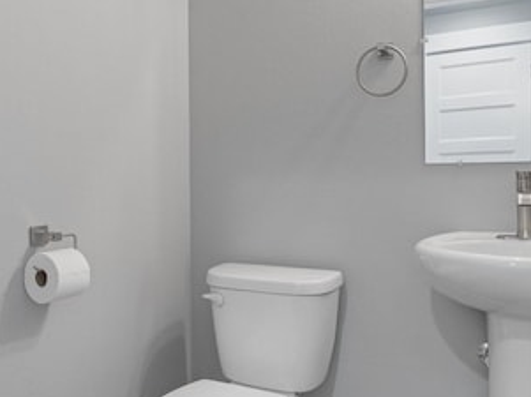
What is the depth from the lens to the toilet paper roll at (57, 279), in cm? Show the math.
Edges: (23, 276), (91, 276)
Actual size across the line of sight ≈ 16.5 cm
Size in pixels = 91 − 23 = 68 px
Focal length ≈ 530 px
Distance = focal length × actual size ÷ size in pixels = 530 × 16.5 ÷ 68 = 128.6 cm
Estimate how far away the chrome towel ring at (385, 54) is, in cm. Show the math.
Edges: (354, 70), (409, 70)
Actual size across the line of sight ≈ 16.9 cm
Size in pixels = 409 − 354 = 55 px
Distance = focal length × actual size ÷ size in pixels = 530 × 16.9 ÷ 55 = 162.9 cm
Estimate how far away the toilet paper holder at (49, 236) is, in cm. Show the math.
Edges: (27, 237), (76, 235)
Actual size across the line of sight ≈ 12.6 cm
Size in pixels = √((76 − 27)² + (237 − 235)²) = 49 px
Distance = focal length × actual size ÷ size in pixels = 530 × 12.6 ÷ 49 = 136.3 cm
